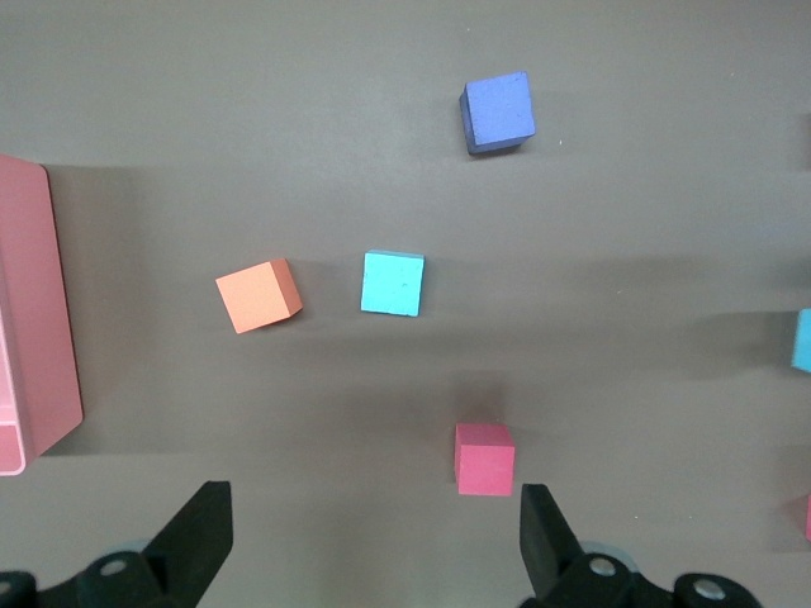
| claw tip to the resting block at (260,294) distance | 14 inches |
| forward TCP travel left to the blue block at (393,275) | 13 inches |
